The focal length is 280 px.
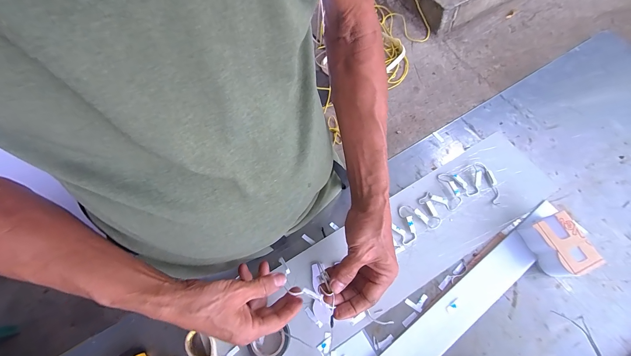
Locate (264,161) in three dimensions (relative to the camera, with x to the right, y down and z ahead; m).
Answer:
(-0.049, -0.016, 0.266)

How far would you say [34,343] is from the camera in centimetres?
114.6

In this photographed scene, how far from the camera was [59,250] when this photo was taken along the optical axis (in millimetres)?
279

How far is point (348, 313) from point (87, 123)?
31.9 cm

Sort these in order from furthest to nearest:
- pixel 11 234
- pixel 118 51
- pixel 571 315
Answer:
pixel 571 315 → pixel 11 234 → pixel 118 51

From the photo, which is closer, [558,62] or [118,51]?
[118,51]

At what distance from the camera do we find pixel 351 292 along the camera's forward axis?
1.193ft

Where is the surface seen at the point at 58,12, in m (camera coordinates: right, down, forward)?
(-0.119, -0.076, 0.130)

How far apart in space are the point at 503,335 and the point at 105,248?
523 millimetres

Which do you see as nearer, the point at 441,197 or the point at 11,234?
the point at 11,234

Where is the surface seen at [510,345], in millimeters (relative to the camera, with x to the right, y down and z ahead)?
(271, 233, 391)

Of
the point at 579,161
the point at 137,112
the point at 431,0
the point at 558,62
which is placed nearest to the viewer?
the point at 137,112

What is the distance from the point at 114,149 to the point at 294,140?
15.0 cm

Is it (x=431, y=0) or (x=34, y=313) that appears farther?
(x=431, y=0)

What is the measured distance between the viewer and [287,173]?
284mm

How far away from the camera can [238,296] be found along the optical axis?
1.037ft

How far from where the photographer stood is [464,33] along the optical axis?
5.466 feet

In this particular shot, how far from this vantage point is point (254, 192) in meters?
0.264

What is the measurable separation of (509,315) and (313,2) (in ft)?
1.564

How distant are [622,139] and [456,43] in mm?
1381

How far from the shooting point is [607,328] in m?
0.391

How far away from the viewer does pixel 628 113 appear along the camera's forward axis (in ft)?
1.742

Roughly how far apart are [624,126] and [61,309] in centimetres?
184.8
